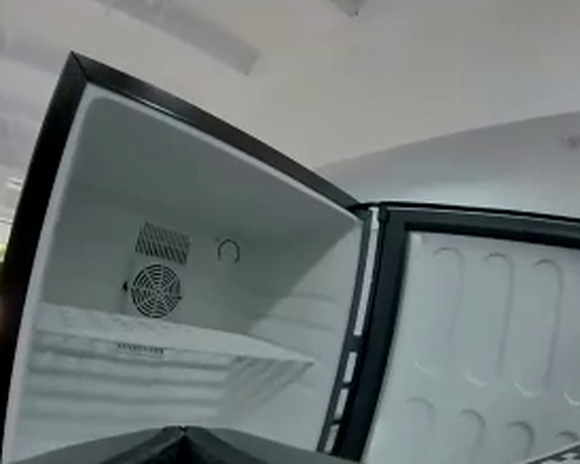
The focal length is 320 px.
- lens-to-surface at 291,168 distance (centimetres): 35.1
- less depth (the surface at 246,9 vs the surface at 98,301): surface at 98,301
- camera range to the surface at 263,223 (centimetres): 46.7
